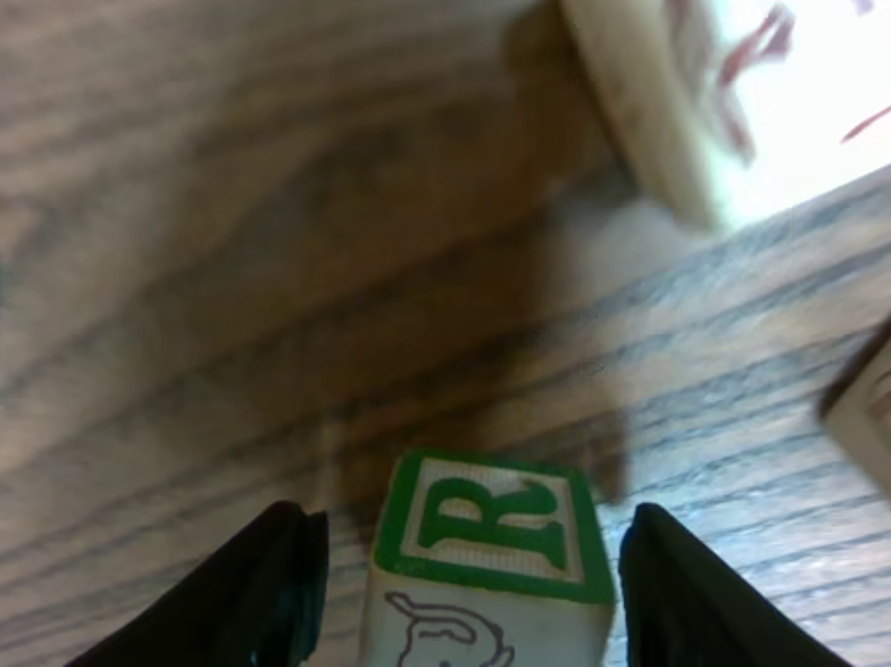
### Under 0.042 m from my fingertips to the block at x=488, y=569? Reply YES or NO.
YES

